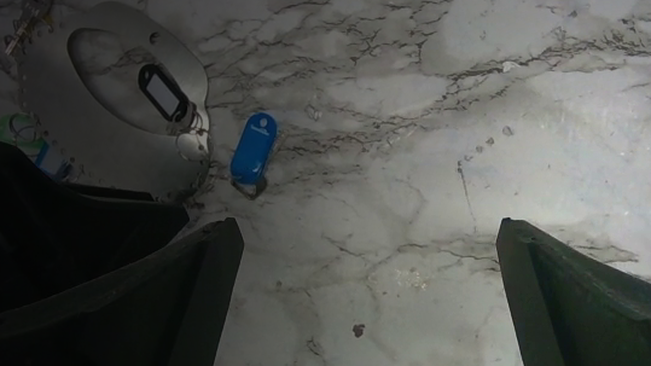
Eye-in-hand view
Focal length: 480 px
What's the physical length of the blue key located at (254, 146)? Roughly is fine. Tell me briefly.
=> Probably 6 cm.
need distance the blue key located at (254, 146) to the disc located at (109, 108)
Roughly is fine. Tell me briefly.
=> About 12 cm apart.
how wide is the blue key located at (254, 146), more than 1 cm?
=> yes
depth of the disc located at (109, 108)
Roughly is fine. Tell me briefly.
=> Close to 34 cm.
